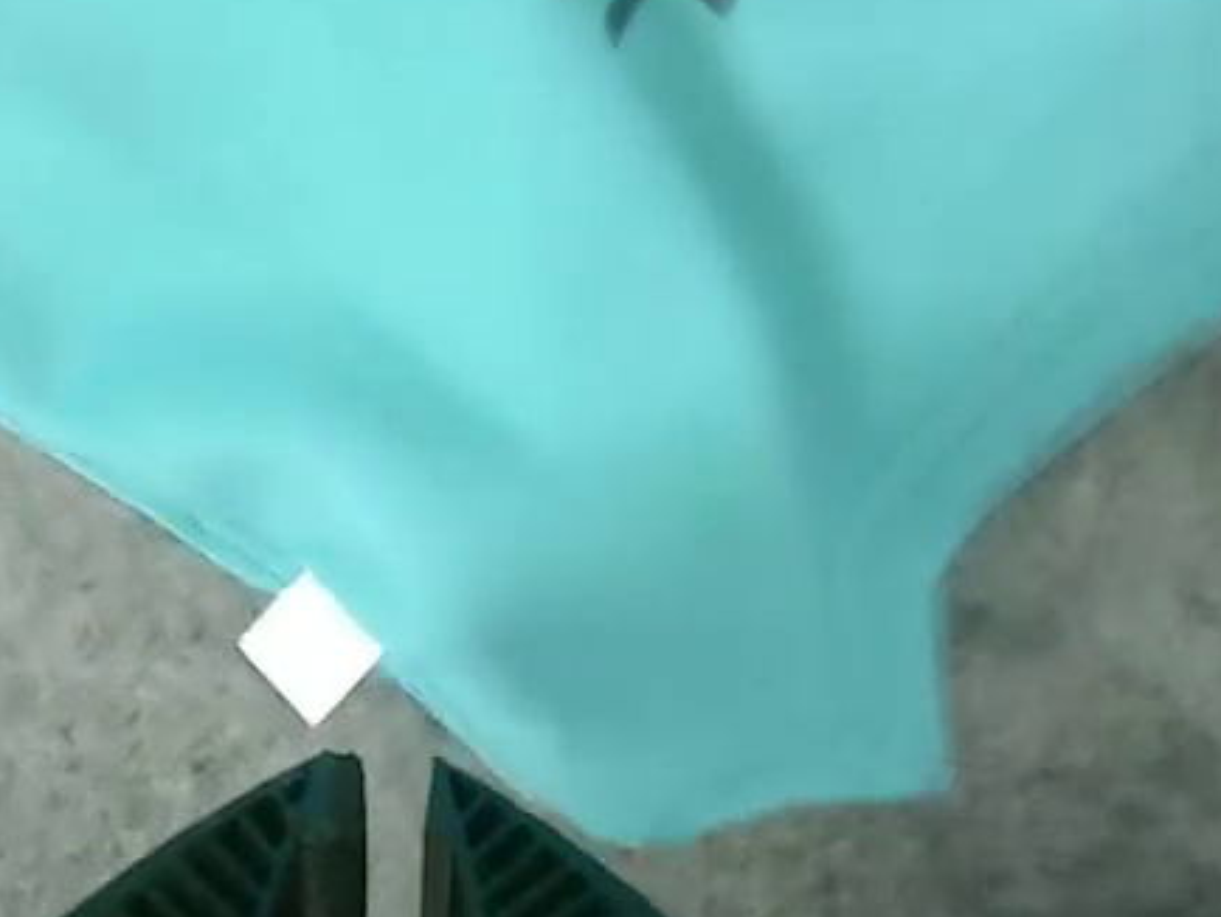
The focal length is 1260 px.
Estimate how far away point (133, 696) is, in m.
0.19
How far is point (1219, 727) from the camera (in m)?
0.17
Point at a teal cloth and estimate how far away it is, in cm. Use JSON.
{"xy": [634, 361], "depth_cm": 15.8}
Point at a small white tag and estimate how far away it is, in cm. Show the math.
Location: (302, 642)
Edges: (267, 606), (351, 690)
Apparent span = sqrt((351 - 267)^2 + (690 - 606)^2) = 119 px
Actual span: about 1.7 cm
Distance from the camera = focal length * actual span / apparent span = 1260 * 1.7 / 119 = 18.0 cm
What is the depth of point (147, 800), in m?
0.19
